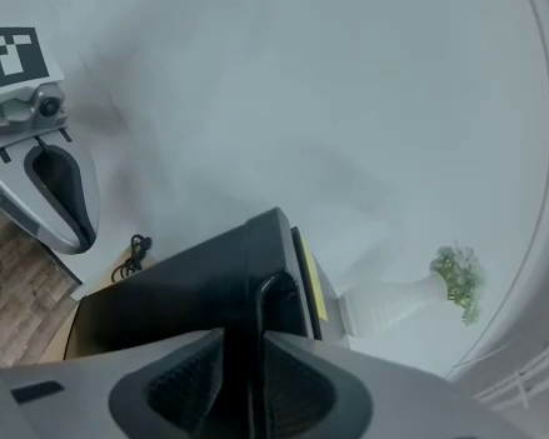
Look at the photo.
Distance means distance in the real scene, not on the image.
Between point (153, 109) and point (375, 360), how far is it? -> Roughly 50.7cm in a straight line.
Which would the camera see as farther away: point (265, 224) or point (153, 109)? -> I'd go with point (153, 109).
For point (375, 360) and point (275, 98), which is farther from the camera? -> The more distant is point (275, 98).
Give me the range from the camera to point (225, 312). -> 11.5cm or so.
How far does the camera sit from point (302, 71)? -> Point (302, 71) sits about 31.5cm away.
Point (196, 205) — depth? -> 45.1cm, roughly.
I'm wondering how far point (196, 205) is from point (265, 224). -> Just about 35.9cm.
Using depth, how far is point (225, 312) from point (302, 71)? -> Roughly 40.3cm.
